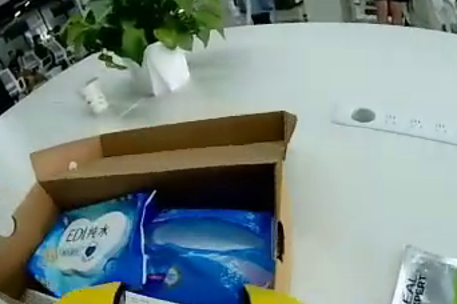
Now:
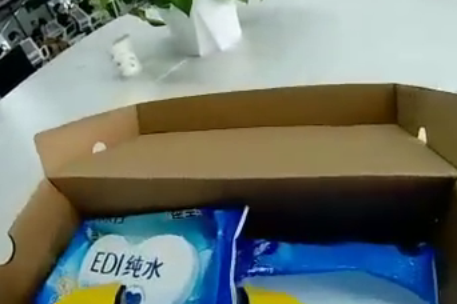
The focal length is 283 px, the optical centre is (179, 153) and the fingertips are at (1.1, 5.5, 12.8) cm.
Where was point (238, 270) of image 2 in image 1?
[146, 221]
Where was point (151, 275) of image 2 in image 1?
[102, 234]
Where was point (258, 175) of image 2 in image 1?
[169, 169]
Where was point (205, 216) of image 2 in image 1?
[133, 198]
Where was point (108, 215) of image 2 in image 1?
[78, 206]
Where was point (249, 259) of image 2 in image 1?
[155, 216]
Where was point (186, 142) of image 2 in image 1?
[133, 159]
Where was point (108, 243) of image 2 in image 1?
[77, 223]
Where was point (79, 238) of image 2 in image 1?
[59, 225]
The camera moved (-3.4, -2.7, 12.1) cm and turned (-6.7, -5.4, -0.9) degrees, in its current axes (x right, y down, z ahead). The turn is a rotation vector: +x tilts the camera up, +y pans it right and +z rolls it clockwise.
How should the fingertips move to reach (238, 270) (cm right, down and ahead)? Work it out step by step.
In image 1: (146, 221)
Lens distortion: too large to triangulate
Depth ≈ 13.2 cm
Right of the camera ≈ 3.0 cm
Down from the camera ≈ 5.9 cm
From the fingertips = (right, down, depth) − fingertips = (3.0, 5.9, 13.2) − (1.1, 5.5, 12.8) = (1.9, 0.4, 0.4) cm
Would closing now pinch that exact spot? yes
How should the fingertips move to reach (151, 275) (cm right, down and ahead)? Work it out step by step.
In image 1: (102, 234)
Lens distortion: small
Corrected for the turn = (102, 234) rotated by (6.7, 5.4, 0.9) degrees = (131, 197)
Disparity in y = 197 − 275 = -78 px
Pixels from centre = 197 − 153 = 44 px
Depth = (focal length × move down − pixels from centre × move ahead) ÷ disparity = (283 × (-2.7) − 44 × 12.1) ÷ (-78) = (-764.1 − 532.4) ÷ (-78) = -1296.5 ÷ (-78) = 16.6 cm
Right of the camera ≈ -1.8 cm
Down from the camera ≈ 7.7 cm
From the fingertips = (right, down, depth) − fingertips = (-1.8, 7.7, 16.6) − (1.1, 5.5, 12.8) = (-2.9, 2.2, 3.8) cm
Would closing now pinch that exact spot? no
